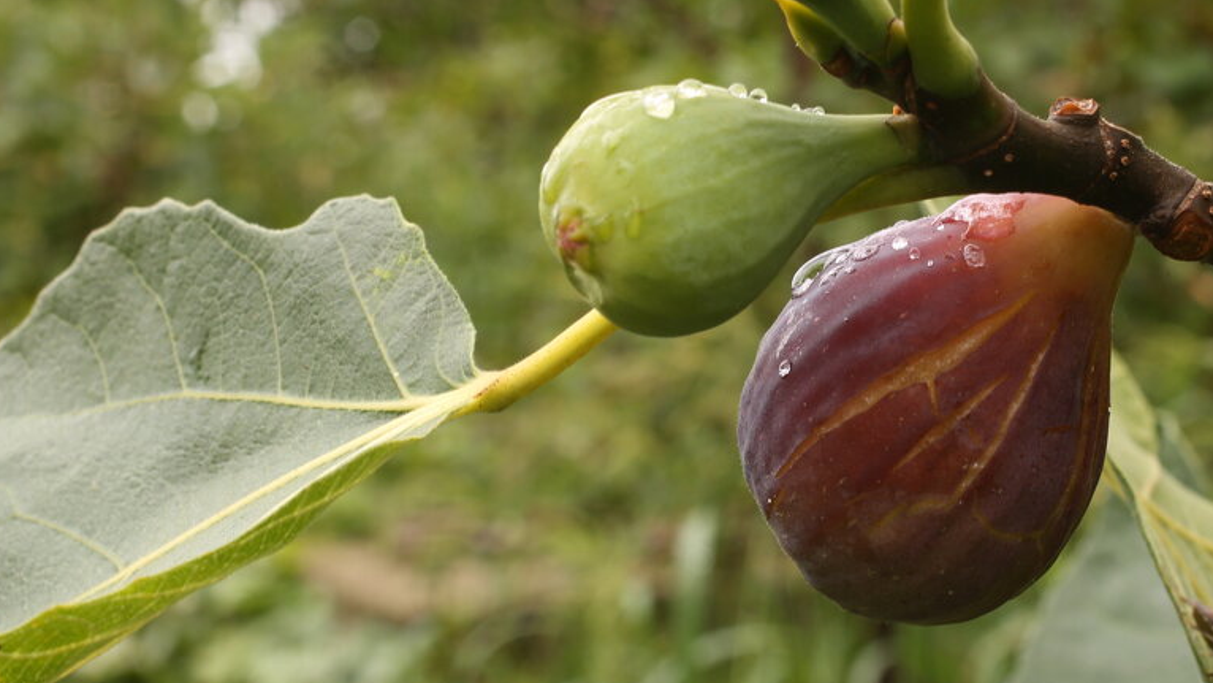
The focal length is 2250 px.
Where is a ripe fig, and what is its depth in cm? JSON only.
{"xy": [939, 404], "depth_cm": 26.4}
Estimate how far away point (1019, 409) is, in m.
0.267
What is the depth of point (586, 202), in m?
0.238
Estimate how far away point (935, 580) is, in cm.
26.6
